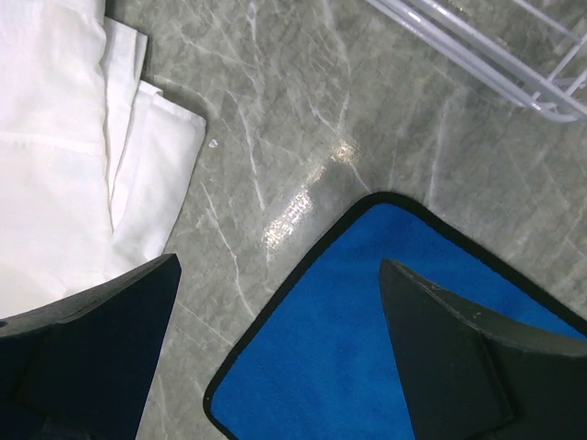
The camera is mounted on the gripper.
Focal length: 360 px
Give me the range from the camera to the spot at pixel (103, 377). 3.6 inches
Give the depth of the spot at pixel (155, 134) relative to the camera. 10.7 inches
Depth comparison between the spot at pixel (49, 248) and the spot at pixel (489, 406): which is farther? the spot at pixel (49, 248)
